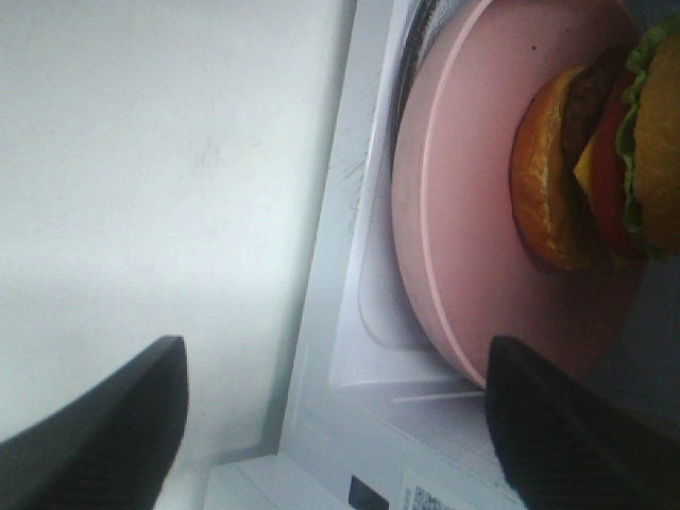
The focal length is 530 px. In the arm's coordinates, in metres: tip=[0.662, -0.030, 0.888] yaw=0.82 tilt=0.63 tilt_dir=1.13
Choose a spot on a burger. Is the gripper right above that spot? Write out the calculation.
Burger: at (596, 158)
Going straight down, the gripper lands at: (156, 259)
Error right in the picture ≈ 0.159 m
Error up in the picture ≈ 0.045 m
Picture right, in the arm's axes = (cos(yaw), sin(yaw)) = (cos(0.82), sin(0.82)) = (0.682, 0.731)
Picture up, in the arm's axes = (-sin(yaw), cos(yaw)) = (-0.731, 0.682)
Move = error right * picture right + error up * picture up = 0.159 * (0.682, 0.731) + 0.045 * (-0.731, 0.682) = (0.076, 0.147) m
Goal = tip + move = (0.662, -0.030) + (0.076, 0.147) = (0.738, 0.117) m
Distance to move = sqrt(0.076^2 + 0.147^2) = 0.165 m
Lined up (within 0.02 m)? 0.165 >= 0.02, so no
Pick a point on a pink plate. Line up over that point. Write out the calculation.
Pink plate: at (478, 287)
Going straight down, the gripper lands at: (156, 259)
Error right in the picture ≈ 0.139 m
Error up in the picture ≈ -0.020 m
Picture right, in the arm's axes = (cos(yaw), sin(yaw)) = (cos(0.82), sin(0.82)) = (0.682, 0.731)
Picture up, in the arm's axes = (-sin(yaw), cos(yaw)) = (-0.731, 0.682)
Move = error right * picture right + error up * picture up = 0.139 * (0.682, 0.731) + (-0.020) * (-0.731, 0.682) = (0.109, 0.088) m
Goal = tip + move = (0.662, -0.030) + (0.109, 0.088) = (0.771, 0.058) m
Distance to move = sqrt(0.109^2 + 0.088^2) = 0.140 m
Lined up before moving (within 0.02 m)? 0.140 >= 0.02, so no
